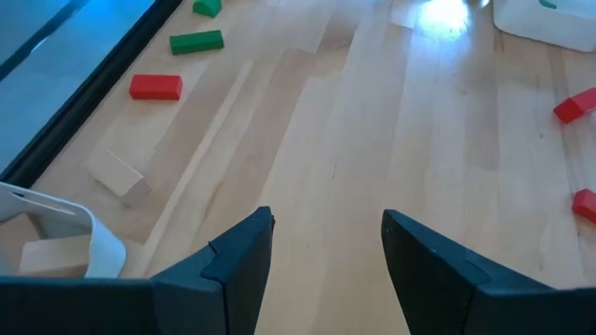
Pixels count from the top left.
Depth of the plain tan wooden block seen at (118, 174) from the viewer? Approx. 0.314 m.
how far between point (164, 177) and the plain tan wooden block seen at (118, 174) Approx. 0.048 m.
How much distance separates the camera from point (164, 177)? Approx. 0.349 m.
